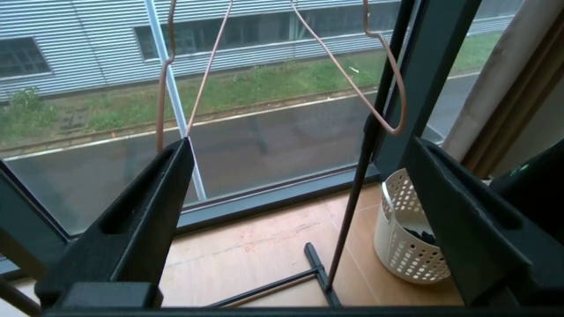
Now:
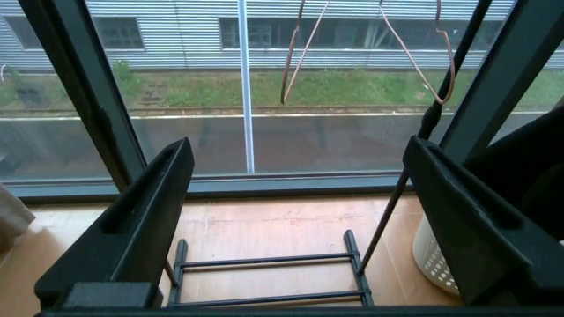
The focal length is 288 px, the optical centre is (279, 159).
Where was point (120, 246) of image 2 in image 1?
on the gripper
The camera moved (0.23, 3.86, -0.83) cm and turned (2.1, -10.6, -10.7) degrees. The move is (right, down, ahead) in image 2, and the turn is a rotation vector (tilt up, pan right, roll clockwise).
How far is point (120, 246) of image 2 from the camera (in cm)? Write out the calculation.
In image 1: it moves with the camera, so can't triangulate
Depth ≈ 10.0 cm
